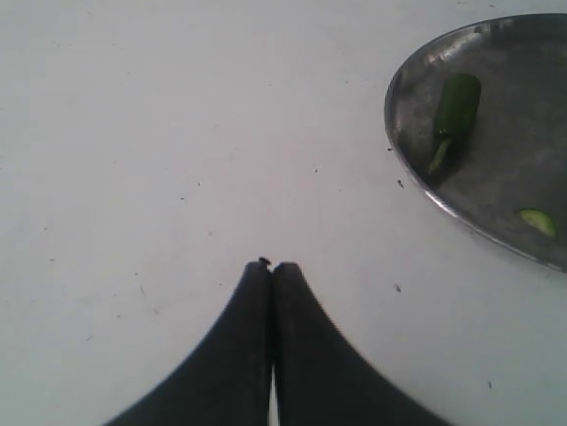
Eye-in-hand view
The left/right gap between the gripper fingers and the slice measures 14.8 cm right.
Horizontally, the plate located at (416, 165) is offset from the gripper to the right.
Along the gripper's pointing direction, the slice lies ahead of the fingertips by 14.3 cm.
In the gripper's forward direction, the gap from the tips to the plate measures 18.9 cm.
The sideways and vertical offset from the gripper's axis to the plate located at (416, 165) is 9.4 cm right and 3.6 cm down.
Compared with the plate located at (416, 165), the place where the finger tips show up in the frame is lower.
